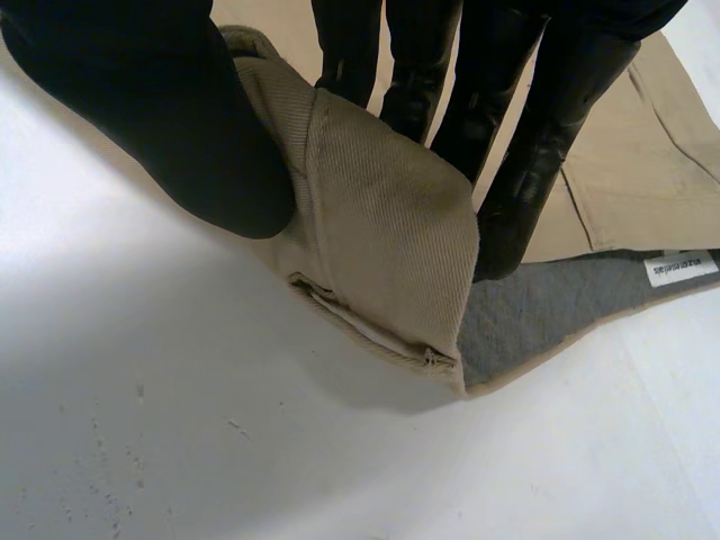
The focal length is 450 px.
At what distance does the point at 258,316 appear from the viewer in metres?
0.16

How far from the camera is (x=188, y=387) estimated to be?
0.475 ft

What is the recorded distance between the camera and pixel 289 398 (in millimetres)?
155

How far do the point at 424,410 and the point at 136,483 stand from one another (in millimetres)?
102

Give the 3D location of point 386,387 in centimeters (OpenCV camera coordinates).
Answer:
(1.2, 4.7, 17.1)

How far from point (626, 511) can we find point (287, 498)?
0.519 ft

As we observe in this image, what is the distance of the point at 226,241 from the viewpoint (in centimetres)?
16.5

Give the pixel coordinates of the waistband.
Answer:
[383, 225]

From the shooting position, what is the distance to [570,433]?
19.9 centimetres

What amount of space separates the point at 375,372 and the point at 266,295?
5.1 cm

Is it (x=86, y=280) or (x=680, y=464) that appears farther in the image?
(x=680, y=464)

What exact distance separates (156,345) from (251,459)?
0.05 metres

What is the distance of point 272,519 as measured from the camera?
14.1 centimetres

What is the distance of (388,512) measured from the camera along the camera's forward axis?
0.16m

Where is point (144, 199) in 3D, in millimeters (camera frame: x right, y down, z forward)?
(-76, -24, 159)

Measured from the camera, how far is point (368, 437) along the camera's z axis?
0.16 metres

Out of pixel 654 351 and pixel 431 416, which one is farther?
pixel 654 351
